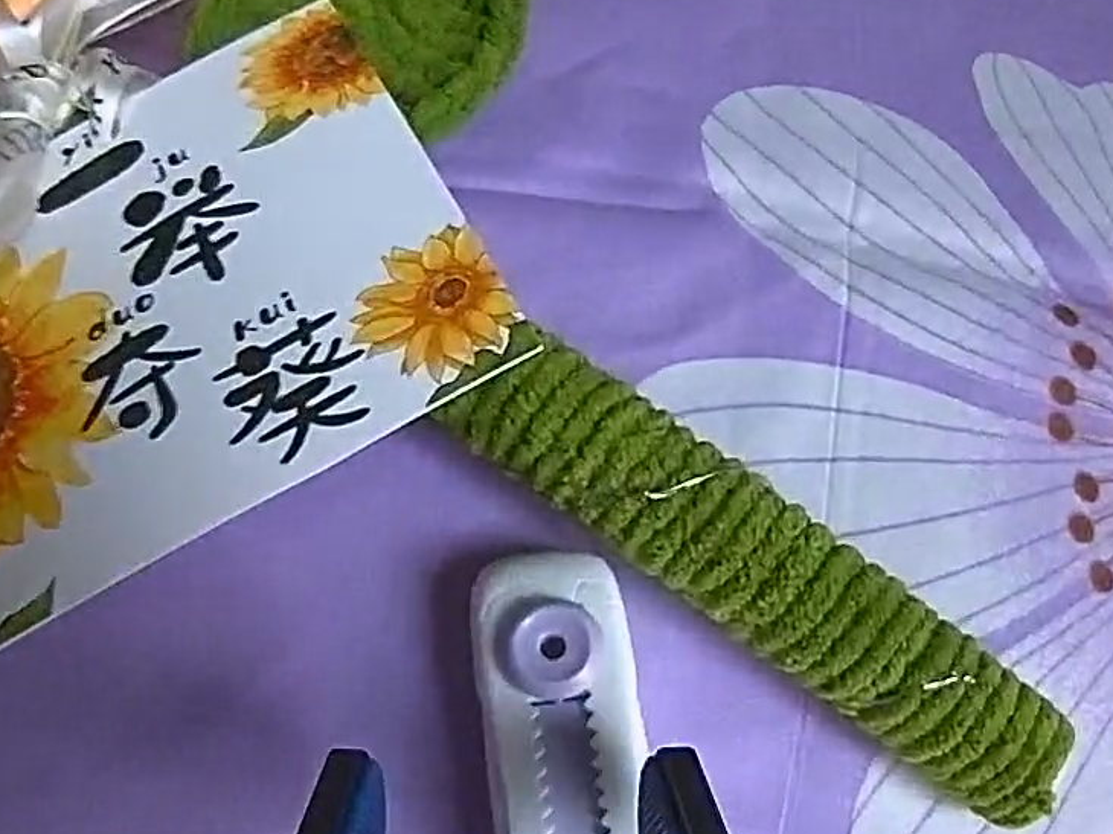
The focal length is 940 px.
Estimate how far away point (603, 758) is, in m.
0.135
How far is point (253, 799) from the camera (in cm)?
14.9
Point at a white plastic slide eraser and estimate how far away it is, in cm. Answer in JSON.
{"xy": [552, 648], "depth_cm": 13.8}
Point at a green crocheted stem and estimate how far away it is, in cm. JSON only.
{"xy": [569, 429], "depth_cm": 14.0}
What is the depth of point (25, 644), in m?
0.159
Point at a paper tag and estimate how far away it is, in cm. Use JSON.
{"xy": [247, 276], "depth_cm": 14.6}
